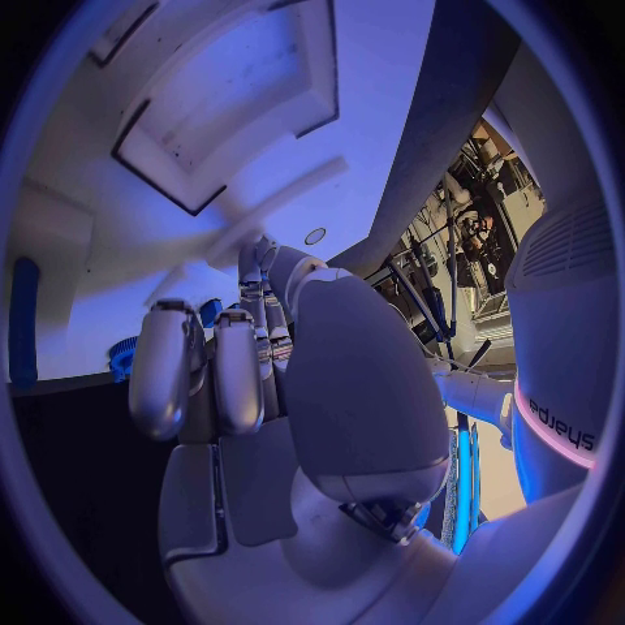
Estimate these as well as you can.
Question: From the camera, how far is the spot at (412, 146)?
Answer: 10.8 cm

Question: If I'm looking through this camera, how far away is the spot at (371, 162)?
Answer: 10.9 cm

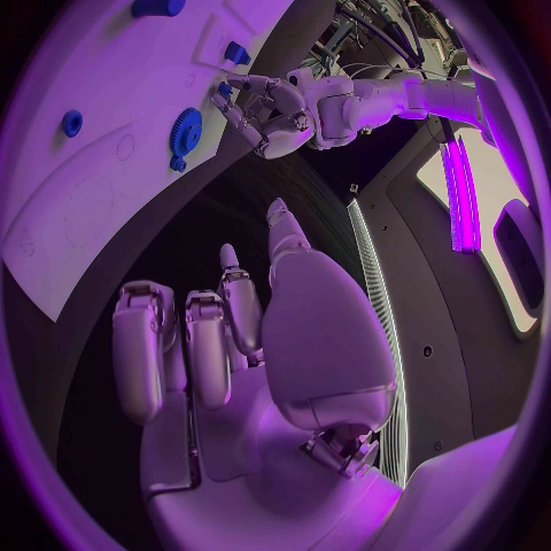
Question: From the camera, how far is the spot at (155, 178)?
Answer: 16.5 cm

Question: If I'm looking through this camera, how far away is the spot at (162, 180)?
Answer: 18.2 cm

